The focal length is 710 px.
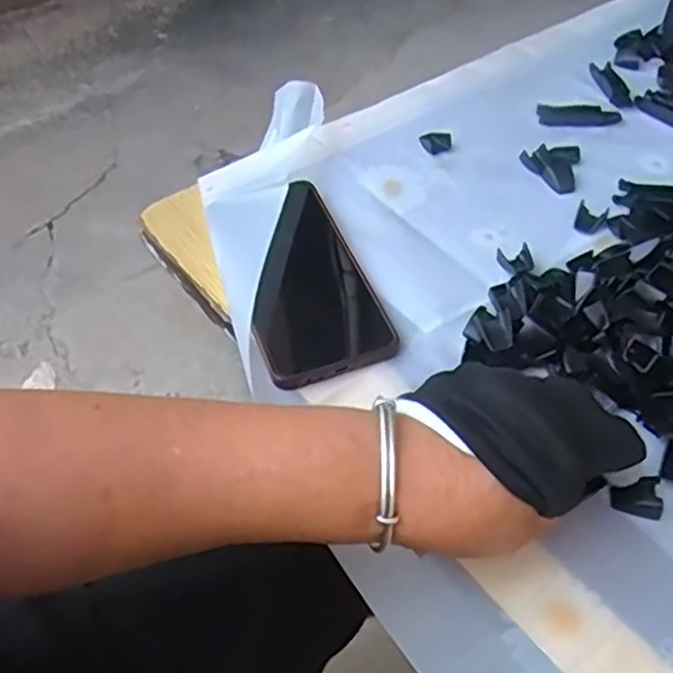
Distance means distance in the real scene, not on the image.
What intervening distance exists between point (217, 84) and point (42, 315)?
2.029 feet

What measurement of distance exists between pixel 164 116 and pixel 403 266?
40.57 inches

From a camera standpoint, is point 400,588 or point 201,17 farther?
point 201,17

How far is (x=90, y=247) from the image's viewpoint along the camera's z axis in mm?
1138

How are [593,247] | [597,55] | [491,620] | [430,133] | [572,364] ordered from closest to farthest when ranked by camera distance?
[491,620] → [572,364] → [593,247] → [430,133] → [597,55]

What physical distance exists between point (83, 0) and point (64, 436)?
1509 mm

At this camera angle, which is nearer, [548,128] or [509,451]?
[509,451]

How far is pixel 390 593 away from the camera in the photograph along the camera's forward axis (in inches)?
13.58

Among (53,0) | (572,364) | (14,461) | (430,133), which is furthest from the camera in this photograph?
(53,0)

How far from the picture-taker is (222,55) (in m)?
1.46

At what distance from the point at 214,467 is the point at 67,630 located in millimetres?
157

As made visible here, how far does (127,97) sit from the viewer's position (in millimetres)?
1371

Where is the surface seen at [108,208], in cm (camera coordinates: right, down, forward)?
(-38.4, -21.5, 119.9)

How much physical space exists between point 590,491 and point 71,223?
1021mm

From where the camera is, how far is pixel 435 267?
1.521 ft

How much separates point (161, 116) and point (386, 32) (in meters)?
0.50

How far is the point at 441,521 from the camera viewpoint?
0.944 ft

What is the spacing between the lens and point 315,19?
1488 millimetres

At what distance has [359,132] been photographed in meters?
0.55

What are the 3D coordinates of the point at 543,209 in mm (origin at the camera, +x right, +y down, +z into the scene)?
(145, -89, 499)

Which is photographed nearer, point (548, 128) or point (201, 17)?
point (548, 128)

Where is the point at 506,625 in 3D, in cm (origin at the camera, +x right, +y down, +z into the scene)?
(7.5, 12.9, 31.7)

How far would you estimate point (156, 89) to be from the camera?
54.36 inches
